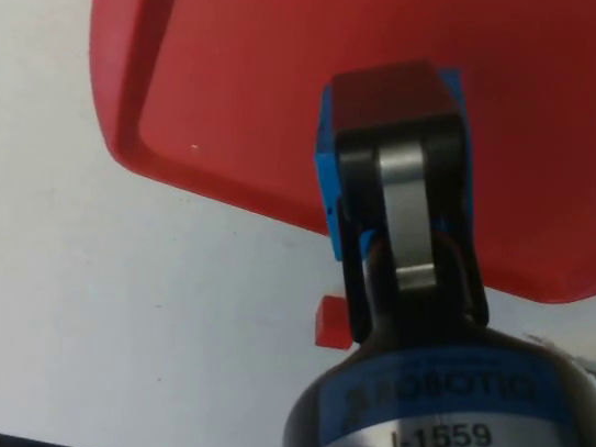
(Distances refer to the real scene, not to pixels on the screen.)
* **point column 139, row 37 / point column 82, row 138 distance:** 105mm
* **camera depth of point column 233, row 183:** 444mm
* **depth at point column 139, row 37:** 348mm
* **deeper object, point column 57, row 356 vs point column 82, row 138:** point column 57, row 356
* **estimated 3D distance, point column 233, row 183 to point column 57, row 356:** 281mm
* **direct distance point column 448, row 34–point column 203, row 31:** 132mm
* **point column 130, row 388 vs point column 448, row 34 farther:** point column 130, row 388
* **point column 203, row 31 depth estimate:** 366mm
